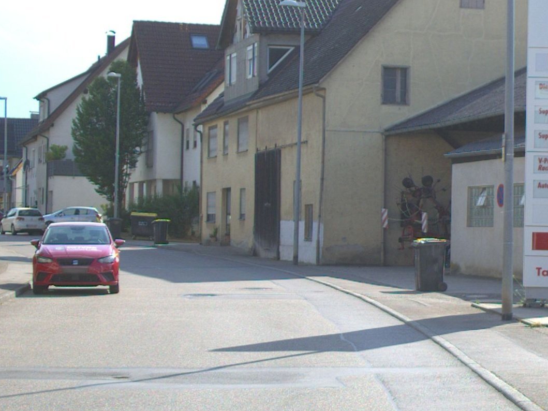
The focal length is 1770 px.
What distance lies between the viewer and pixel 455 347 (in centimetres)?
2123

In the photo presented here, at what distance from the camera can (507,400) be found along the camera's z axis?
604 inches

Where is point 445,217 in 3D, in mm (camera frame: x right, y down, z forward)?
(5497, 374, 56800)

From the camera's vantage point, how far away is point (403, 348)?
21.2 m

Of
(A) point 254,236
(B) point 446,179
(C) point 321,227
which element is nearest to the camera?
(B) point 446,179

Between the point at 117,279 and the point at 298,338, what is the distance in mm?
12814

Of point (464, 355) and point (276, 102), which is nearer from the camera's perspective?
point (464, 355)

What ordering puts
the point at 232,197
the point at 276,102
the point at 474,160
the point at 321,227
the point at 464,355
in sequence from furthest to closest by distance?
the point at 232,197
the point at 276,102
the point at 321,227
the point at 474,160
the point at 464,355

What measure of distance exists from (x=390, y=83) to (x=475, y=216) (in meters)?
11.3

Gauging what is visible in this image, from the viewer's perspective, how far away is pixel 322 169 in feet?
193

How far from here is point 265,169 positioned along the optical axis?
6760cm

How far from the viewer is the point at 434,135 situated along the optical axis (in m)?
56.7

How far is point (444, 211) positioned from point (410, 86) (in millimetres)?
11378

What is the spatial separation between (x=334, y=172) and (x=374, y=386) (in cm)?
4027

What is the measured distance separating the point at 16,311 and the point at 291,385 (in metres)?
13.5

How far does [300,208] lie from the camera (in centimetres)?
6158

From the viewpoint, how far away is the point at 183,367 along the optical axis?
19.0m

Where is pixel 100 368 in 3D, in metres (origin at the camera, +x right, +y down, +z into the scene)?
(-1.85, 1.72, 18.96)

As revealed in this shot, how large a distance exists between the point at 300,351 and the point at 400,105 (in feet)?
118

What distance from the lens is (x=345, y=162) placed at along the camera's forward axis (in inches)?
2212

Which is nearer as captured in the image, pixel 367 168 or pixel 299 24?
pixel 367 168

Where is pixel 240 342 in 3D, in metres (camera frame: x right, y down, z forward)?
(-0.42, 1.70, 22.12)

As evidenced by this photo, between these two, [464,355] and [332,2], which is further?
[332,2]
